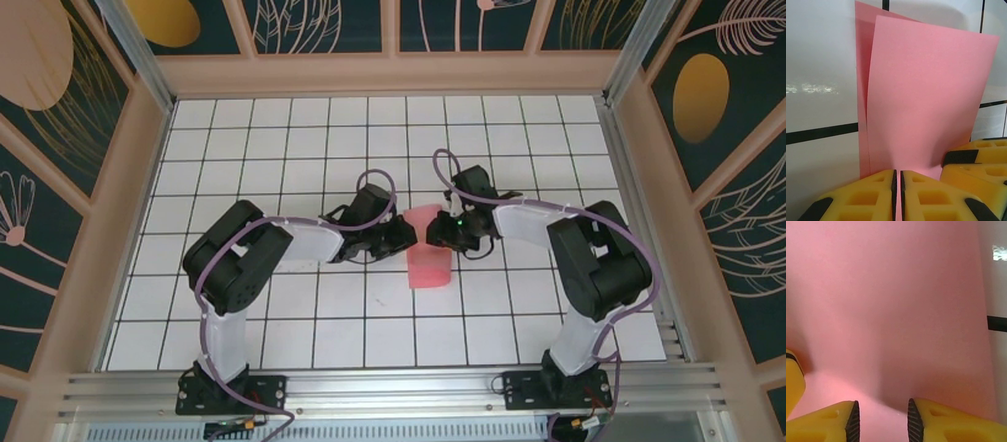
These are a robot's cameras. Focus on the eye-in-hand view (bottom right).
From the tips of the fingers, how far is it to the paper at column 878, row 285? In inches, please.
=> 1.8in.
